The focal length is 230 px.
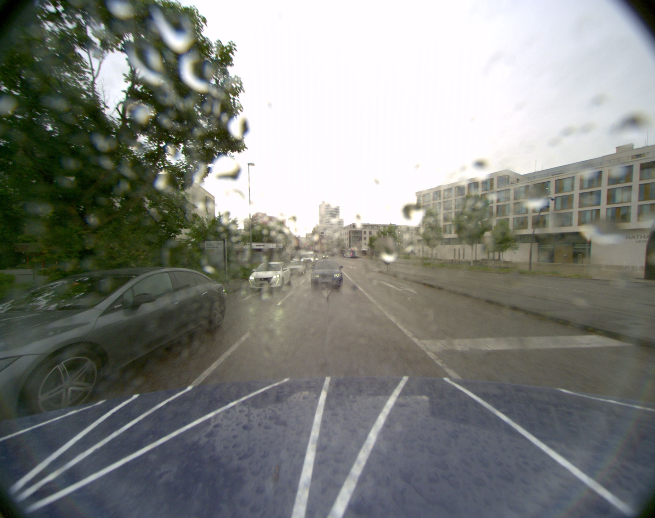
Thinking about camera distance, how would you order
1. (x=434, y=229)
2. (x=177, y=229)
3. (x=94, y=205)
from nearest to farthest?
(x=94, y=205), (x=177, y=229), (x=434, y=229)

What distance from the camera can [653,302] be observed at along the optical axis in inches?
274

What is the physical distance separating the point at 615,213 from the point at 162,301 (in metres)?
63.0

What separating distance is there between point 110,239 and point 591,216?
2544 inches

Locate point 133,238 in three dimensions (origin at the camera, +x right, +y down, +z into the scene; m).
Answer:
(-7.21, -0.86, 8.50)

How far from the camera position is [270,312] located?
24.2ft

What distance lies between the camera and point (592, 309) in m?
6.30

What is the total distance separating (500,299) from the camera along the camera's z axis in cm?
716

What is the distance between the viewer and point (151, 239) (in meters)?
9.35

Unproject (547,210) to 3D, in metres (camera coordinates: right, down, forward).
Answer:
(43.83, -10.25, 46.12)

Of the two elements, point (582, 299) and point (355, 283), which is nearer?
point (582, 299)

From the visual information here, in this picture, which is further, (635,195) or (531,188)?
(531,188)

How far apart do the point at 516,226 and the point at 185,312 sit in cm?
6477

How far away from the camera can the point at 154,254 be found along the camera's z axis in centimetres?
863

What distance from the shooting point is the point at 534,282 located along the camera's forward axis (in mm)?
12323

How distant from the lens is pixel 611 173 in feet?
139

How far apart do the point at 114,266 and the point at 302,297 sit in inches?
252

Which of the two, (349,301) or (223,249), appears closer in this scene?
(349,301)

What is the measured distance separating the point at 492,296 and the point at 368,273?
12.5 meters

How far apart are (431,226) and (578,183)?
35.0m

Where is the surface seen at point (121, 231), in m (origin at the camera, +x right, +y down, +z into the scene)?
(-6.61, -0.94, 7.34)

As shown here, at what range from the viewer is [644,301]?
7.17m

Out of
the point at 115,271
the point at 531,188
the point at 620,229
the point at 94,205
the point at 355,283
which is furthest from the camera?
the point at 531,188
